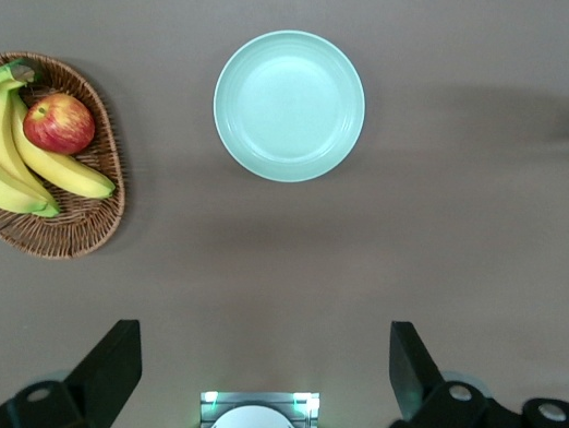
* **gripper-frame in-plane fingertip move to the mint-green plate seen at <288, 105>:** Right 0.1 in, up 4.5 in.
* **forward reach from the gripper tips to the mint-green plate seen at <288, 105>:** 16.5 in.
